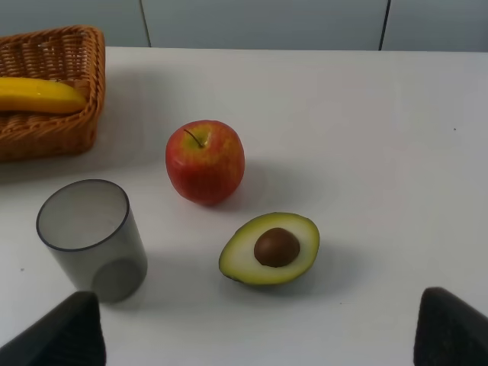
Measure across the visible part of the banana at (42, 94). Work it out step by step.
True span: about 3.8 cm
Edges: (42, 112), (43, 80)
Span in pixels = sqrt((43 - 42)^2 + (112 - 80)^2) = 32 px
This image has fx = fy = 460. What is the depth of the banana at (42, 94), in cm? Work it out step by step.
Distance from the camera = focal length * true span / span in pixels = 460 * 3.8 / 32 = 54.6 cm
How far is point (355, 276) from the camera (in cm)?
42.8
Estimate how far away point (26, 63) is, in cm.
62.4
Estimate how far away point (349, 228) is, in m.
0.464
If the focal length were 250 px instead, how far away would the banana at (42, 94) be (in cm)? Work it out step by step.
Distance from the camera = focal length * true span / span in pixels = 250 * 3.8 / 32 = 29.7 cm
